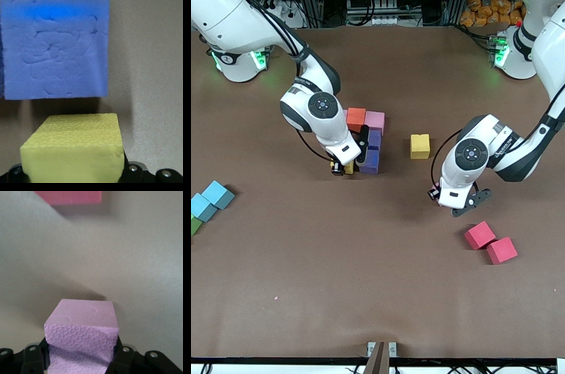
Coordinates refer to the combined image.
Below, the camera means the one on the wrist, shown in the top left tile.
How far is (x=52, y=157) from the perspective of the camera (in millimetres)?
103

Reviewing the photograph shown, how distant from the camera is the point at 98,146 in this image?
0.331 ft

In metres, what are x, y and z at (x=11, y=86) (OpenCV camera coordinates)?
(-0.047, -0.003, 0.104)

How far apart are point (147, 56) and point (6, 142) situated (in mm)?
157

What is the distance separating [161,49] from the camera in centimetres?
15.8

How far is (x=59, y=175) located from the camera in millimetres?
105

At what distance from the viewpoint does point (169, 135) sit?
16.9 cm

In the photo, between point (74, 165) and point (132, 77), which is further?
point (132, 77)

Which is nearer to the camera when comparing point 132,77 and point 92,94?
point 92,94

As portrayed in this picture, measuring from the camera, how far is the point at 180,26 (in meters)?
0.154

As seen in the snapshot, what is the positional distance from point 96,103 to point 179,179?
0.290 ft

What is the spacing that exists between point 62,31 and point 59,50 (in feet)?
0.034

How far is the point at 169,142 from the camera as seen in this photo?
6.71 inches

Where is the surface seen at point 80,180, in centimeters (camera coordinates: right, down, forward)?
(-0.6, 5.2, 10.5)

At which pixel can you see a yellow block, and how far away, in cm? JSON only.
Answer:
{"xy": [74, 158], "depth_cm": 10.3}

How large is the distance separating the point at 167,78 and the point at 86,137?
0.097 metres

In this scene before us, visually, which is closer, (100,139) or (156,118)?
(100,139)

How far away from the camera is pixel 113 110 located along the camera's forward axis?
0.549ft
